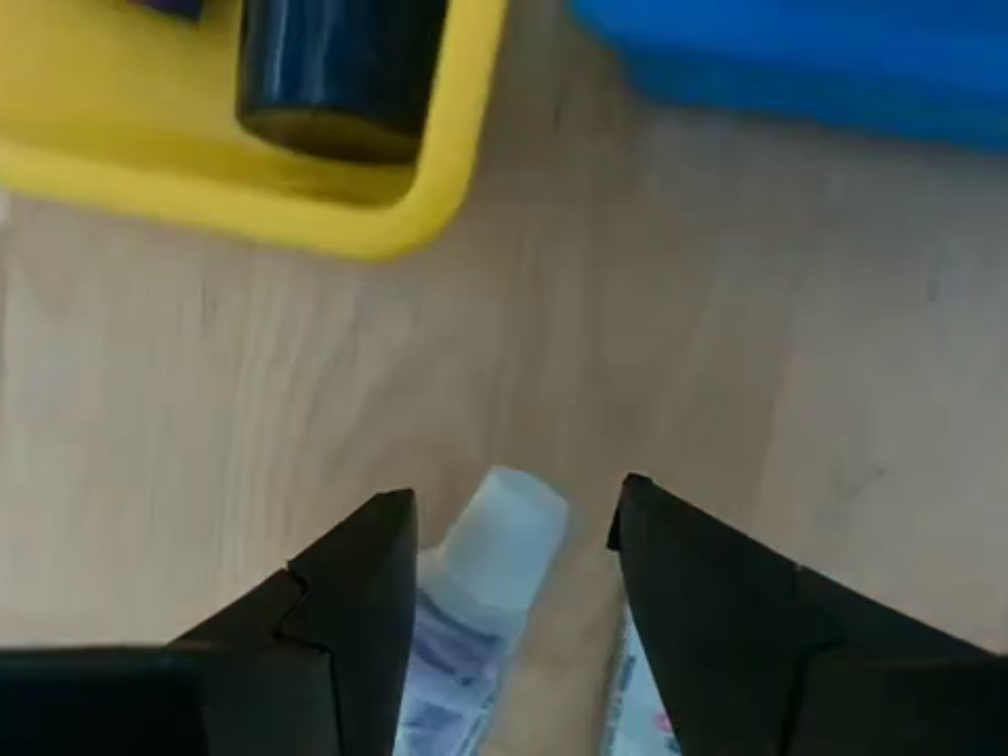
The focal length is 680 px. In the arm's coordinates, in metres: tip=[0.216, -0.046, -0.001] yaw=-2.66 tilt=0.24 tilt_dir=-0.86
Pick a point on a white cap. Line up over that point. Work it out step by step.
White cap: at (502, 538)
Spot straight below the gripper: (512, 496)
Offset right in the image ≈ -0.002 m
Offset up in the image ≈ -0.006 m
Image right, in the arm's axes = (cos(yaw), sin(yaw)) = (cos(-2.66), sin(-2.66)) = (-0.886, -0.463)
Image up, in the arm's axes = (-sin(yaw), cos(yaw)) = (0.463, -0.886)
Move = offset right * image right + offset up * image up = -0.002 * (-0.886, -0.463) + (-0.006) * (0.463, -0.886) = (-0.001, 0.006) m
New position = tip + move = (0.216, -0.046) + (-0.001, 0.006) = (0.215, -0.040) m
Distance to move = sqrt((-0.001)^2 + 0.006^2) = 0.006 m
Lined up before the move (within 0.02 m)? 0.006 < 0.02, so yes
